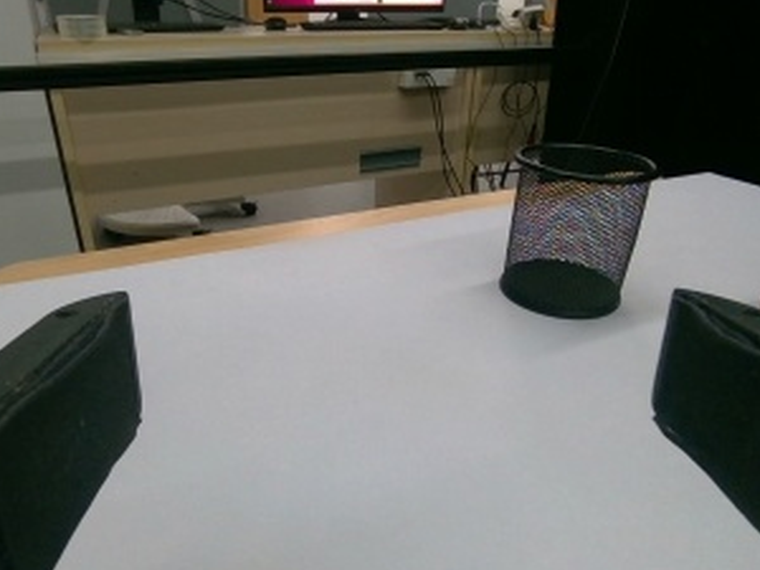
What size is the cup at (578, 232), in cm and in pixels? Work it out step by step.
Actual size: about 12.4 cm
Endpoints: (566, 318), (590, 147)
Apparent size = sqrt((590 - 566)^2 + (318 - 147)^2) = 173 px
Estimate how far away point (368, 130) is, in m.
1.624
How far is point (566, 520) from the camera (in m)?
0.223
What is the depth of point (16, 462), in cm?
6.1
